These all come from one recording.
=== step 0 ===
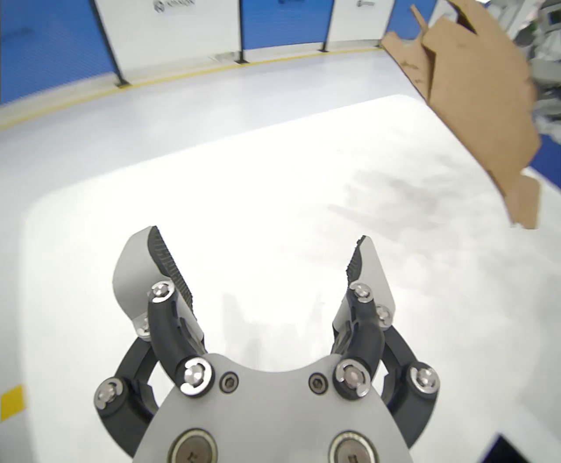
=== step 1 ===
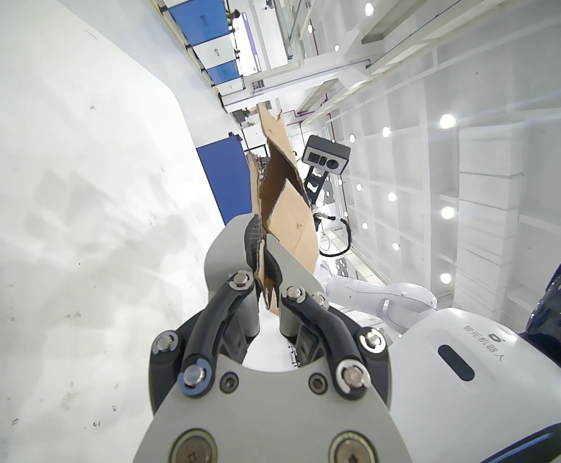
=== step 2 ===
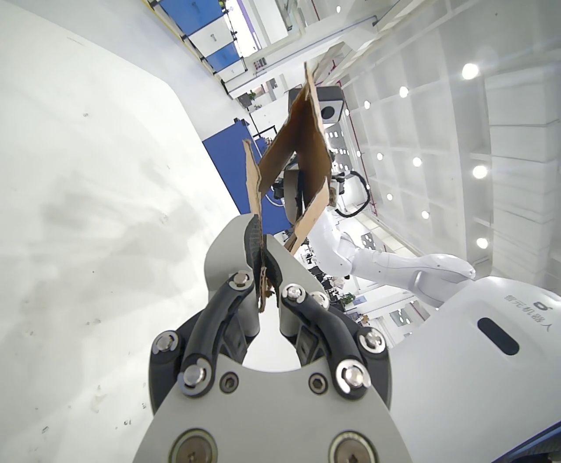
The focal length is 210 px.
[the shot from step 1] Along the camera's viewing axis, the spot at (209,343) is 6.9 cm out.
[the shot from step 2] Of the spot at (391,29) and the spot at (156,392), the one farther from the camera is the spot at (391,29).
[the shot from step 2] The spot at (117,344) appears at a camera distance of 19.1 cm.
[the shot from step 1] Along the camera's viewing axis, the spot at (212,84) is 524.0 cm out.
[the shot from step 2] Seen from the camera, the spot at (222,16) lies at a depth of 363.7 cm.
